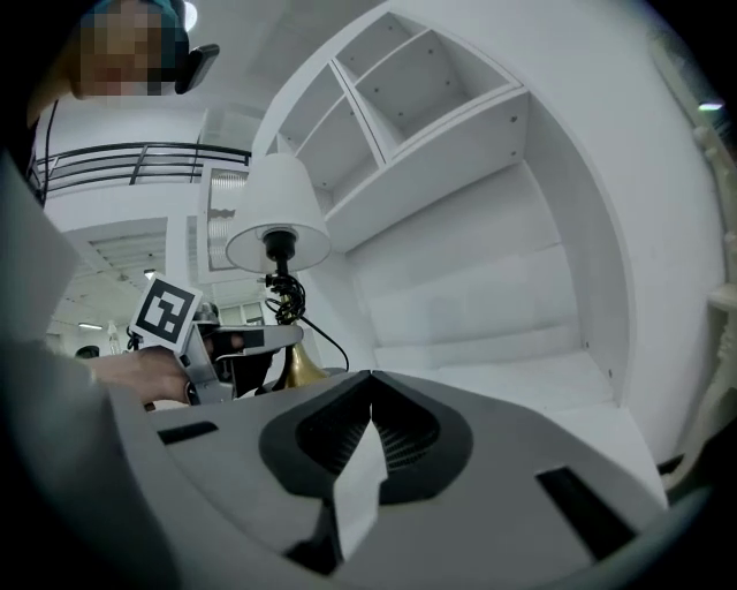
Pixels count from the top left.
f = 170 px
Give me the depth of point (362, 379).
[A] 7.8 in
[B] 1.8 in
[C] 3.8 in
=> [C]
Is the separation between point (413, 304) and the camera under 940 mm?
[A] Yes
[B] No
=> [A]
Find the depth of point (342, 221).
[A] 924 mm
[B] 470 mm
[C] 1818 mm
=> [B]
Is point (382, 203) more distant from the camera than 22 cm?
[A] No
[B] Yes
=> [B]
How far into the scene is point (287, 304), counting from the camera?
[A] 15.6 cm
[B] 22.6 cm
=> [B]
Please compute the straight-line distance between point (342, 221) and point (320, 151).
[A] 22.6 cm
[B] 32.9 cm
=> [B]
